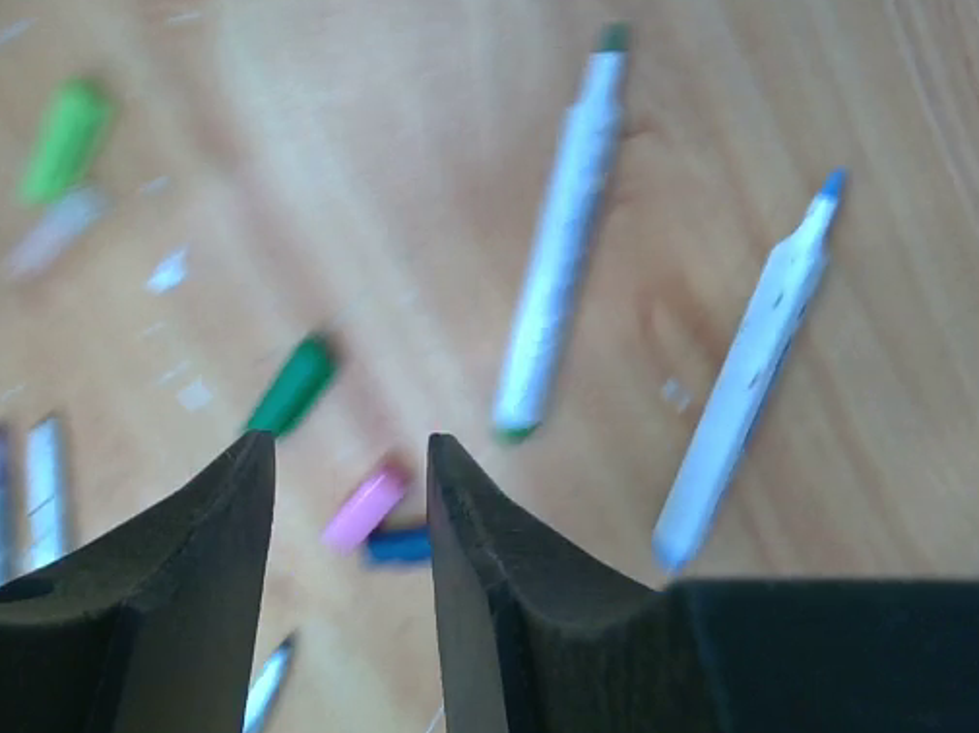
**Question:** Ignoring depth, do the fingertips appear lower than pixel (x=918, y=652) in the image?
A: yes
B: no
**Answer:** B: no

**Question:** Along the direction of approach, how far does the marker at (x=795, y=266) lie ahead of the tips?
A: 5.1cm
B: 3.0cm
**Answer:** A: 5.1cm

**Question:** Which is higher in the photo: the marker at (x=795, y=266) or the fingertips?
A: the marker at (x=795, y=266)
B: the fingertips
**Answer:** A: the marker at (x=795, y=266)

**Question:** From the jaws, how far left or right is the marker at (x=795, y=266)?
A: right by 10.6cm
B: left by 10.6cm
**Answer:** A: right by 10.6cm

